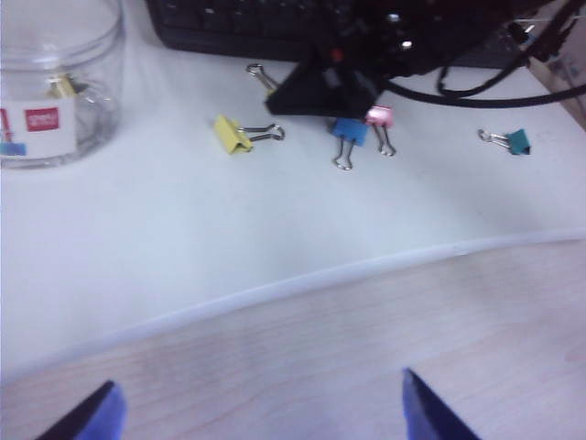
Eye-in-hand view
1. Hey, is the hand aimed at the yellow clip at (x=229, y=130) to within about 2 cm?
no
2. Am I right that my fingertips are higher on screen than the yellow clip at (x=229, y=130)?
no
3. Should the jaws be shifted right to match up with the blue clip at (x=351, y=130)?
yes
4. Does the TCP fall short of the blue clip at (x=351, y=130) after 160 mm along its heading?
yes
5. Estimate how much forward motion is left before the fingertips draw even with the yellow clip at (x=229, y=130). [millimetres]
197 mm
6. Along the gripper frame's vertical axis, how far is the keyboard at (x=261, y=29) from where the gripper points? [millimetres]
up by 52 mm
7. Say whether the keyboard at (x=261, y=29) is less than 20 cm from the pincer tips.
no
